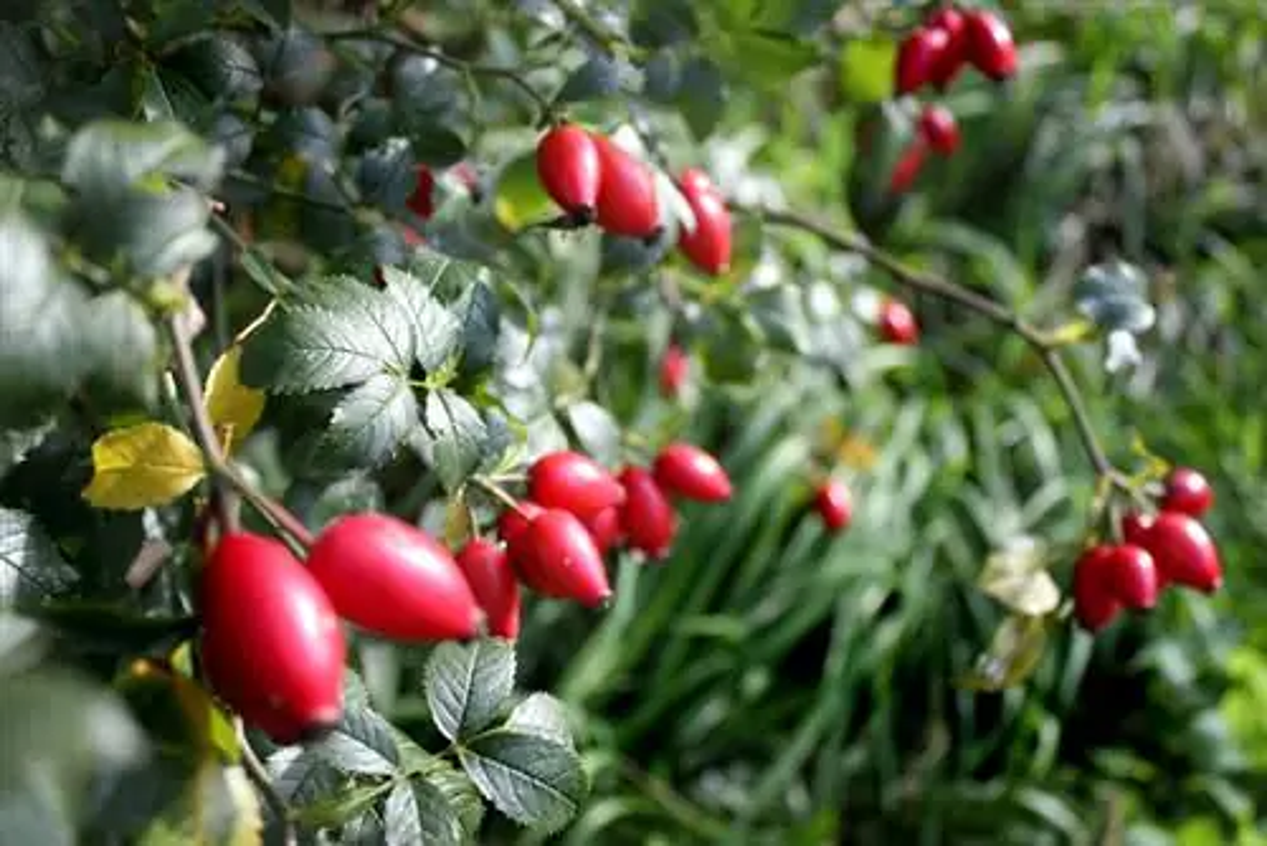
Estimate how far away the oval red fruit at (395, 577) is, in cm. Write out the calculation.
Opposite edges: (315, 540), (482, 624)
True size ≈ 2.3 cm
Size in the image = sqrt((482 - 315)^2 + (624 - 540)^2) = 187 px
Focal length ≈ 2420 px
Depth = focal length * true size / size in the image = 2420 * 2.3 / 187 = 29.8 cm
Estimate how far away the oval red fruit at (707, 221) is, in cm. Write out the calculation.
Opposite edges: (701, 171), (706, 273)
True size ≈ 2.0 cm
Size in the image = sqrt((706 - 701)^2 + (273 - 171)^2) = 102 px
Depth = focal length * true size / size in the image = 2420 * 2.0 / 102 = 47.5 cm
